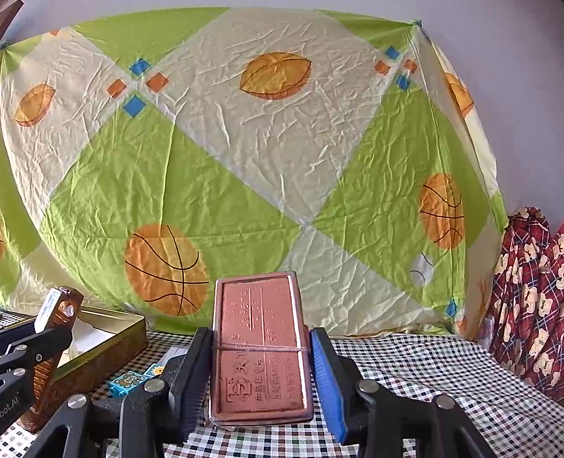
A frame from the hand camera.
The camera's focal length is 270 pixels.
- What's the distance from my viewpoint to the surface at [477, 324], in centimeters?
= 50.8
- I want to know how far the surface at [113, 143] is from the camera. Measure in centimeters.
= 40.4
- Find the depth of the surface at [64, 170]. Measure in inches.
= 15.2
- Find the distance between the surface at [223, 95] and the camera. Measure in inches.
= 17.3
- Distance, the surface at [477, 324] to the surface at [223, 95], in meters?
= 0.758
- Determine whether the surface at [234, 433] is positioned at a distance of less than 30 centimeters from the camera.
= yes
